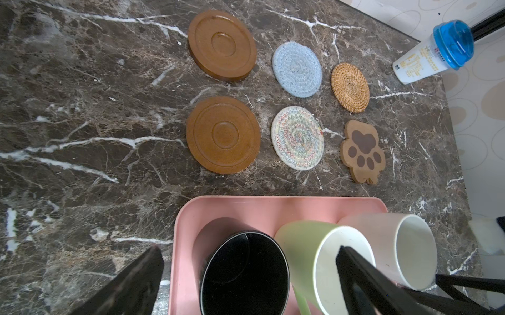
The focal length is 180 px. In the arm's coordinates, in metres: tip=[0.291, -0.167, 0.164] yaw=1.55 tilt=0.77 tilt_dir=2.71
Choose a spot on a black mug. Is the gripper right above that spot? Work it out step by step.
Black mug: at (239, 259)
Spot straight below the gripper: (224, 237)
Gap right in the picture ≈ 0.041 m
Gap up in the picture ≈ -0.042 m
Picture right, in the arm's axes = (cos(yaw), sin(yaw)) = (cos(1.55), sin(1.55)) = (0.021, 1.000)
Picture up, in the arm's axes = (-sin(yaw), cos(yaw)) = (-1.000, 0.021)
Move = gap right × picture right + gap up × picture up = 0.041 × (0.021, 1.000) + (-0.042) × (-1.000, 0.021) = (0.043, 0.040) m
New position = tip + move = (0.291, -0.167) + (0.043, 0.040) = (0.334, -0.127) m
Distance to move = √(0.043² + 0.040²) = 0.059 m
Lined up (within 0.02 m)? 0.059 ≥ 0.02, so no
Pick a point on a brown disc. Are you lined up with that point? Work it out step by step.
Brown disc: at (223, 51)
Spot straight below the gripper: (224, 237)
Gap right in the picture ≈ 0.009 m
Gap up in the picture ≈ 0.244 m
Picture right, in the arm's axes = (cos(yaw), sin(yaw)) = (cos(1.55), sin(1.55)) = (0.021, 1.000)
Picture up, in the arm's axes = (-sin(yaw), cos(yaw)) = (-1.000, 0.021)
Move = gap right × picture right + gap up × picture up = 0.009 × (0.021, 1.000) + 0.244 × (-1.000, 0.021) = (-0.244, 0.014) m
New position = tip + move = (0.291, -0.167) + (-0.244, 0.014) = (0.047, -0.153) m
Distance to move = √((-0.244)² + 0.014²) = 0.244 m
Lined up (within 0.02 m)? 0.244 ≥ 0.02, so no
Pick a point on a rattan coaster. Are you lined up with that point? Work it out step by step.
Rattan coaster: at (349, 85)
Spot straight below the gripper: (224, 237)
Gap right in the picture ≈ 0.281 m
Gap up in the picture ≈ 0.251 m
Picture right, in the arm's axes = (cos(yaw), sin(yaw)) = (cos(1.55), sin(1.55)) = (0.021, 1.000)
Picture up, in the arm's axes = (-sin(yaw), cos(yaw)) = (-1.000, 0.021)
Move = gap right × picture right + gap up × picture up = 0.281 × (0.021, 1.000) + 0.251 × (-1.000, 0.021) = (-0.245, 0.286) m
New position = tip + move = (0.291, -0.167) + (-0.245, 0.286) = (0.046, 0.119) m
Distance to move = √((-0.245)² + 0.286²) = 0.377 m
Lined up (within 0.02 m)? 0.377 ≥ 0.02, so no
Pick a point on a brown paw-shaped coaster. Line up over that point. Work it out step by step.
Brown paw-shaped coaster: at (362, 154)
Spot straight below the gripper: (224, 237)
Gap right in the picture ≈ 0.293 m
Gap up in the picture ≈ 0.111 m
Picture right, in the arm's axes = (cos(yaw), sin(yaw)) = (cos(1.55), sin(1.55)) = (0.021, 1.000)
Picture up, in the arm's axes = (-sin(yaw), cos(yaw)) = (-1.000, 0.021)
Move = gap right × picture right + gap up × picture up = 0.293 × (0.021, 1.000) + 0.111 × (-1.000, 0.021) = (-0.105, 0.295) m
New position = tip + move = (0.291, -0.167) + (-0.105, 0.295) = (0.186, 0.128) m
Distance to move = √((-0.105)² + 0.295²) = 0.313 m
Lined up to begin with (within 0.02 m)? 0.313 ≥ 0.02, so no
